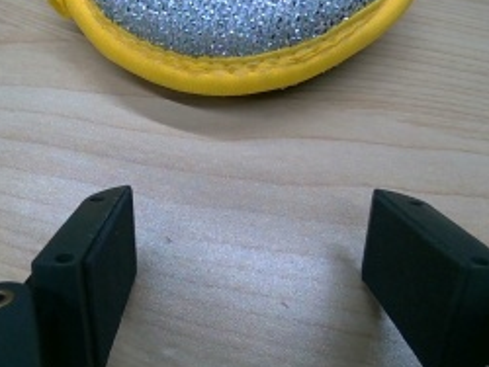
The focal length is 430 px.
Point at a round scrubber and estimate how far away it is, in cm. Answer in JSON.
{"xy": [222, 34], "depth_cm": 11.3}
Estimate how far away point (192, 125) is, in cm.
13.1
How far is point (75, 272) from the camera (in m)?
0.07
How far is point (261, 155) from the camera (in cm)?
12.7
